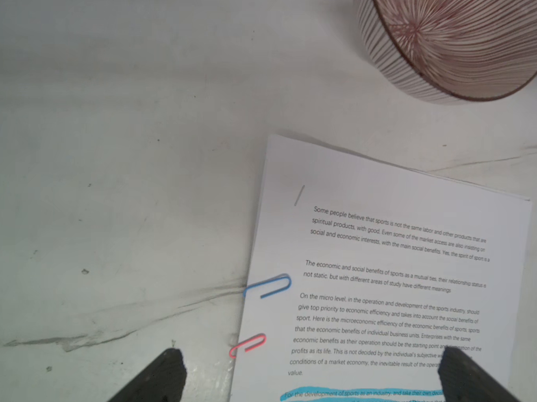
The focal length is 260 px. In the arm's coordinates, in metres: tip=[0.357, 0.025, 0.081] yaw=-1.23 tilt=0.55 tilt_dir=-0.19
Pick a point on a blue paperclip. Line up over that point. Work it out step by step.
Blue paperclip: at (283, 276)
Spot straight below the gripper: (273, 300)
Offset right in the picture: about 0.006 m
Offset up in the picture: about 0.013 m
Picture right, in the arm's axes = (cos(yaw), sin(yaw)) = (cos(-1.23), sin(-1.23)) = (0.334, -0.942)
Picture up, in the arm's axes = (-sin(yaw), cos(yaw)) = (0.942, 0.334)
Move = offset right * picture right + offset up * picture up = 0.006 * (0.334, -0.942) + 0.013 * (0.942, 0.334) = (0.014, -0.001) m
New position = tip + move = (0.357, 0.025) + (0.014, -0.001) = (0.371, 0.024) m
Distance to move = sqrt(0.014^2 + (-0.001)^2) = 0.014 m
Lined up already (within 0.02 m)? 0.014 < 0.02, so yes
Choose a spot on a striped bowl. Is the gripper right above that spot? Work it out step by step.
Striped bowl: at (459, 34)
Spot straight below the gripper: (273, 300)
Offset right in the picture: about 0.110 m
Offset up in the picture: about 0.150 m
Picture right, in the arm's axes = (cos(yaw), sin(yaw)) = (cos(-1.23), sin(-1.23)) = (0.334, -0.942)
Picture up, in the arm's axes = (-sin(yaw), cos(yaw)) = (0.942, 0.334)
Move = offset right * picture right + offset up * picture up = 0.110 * (0.334, -0.942) + 0.150 * (0.942, 0.334) = (0.178, -0.054) m
New position = tip + move = (0.357, 0.025) + (0.178, -0.054) = (0.535, -0.029) m
Distance to move = sqrt(0.178^2 + (-0.054)^2) = 0.186 m
Lined up (within 0.02 m)? 0.186 >= 0.02, so no
